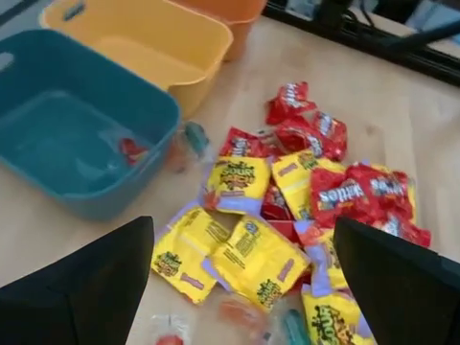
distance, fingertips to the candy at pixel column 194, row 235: 204 millimeters
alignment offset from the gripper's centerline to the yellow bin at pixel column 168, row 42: left 92 millimeters, up 84 millimeters
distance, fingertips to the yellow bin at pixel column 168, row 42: 412 millimeters
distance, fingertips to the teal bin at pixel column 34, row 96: 361 millimeters
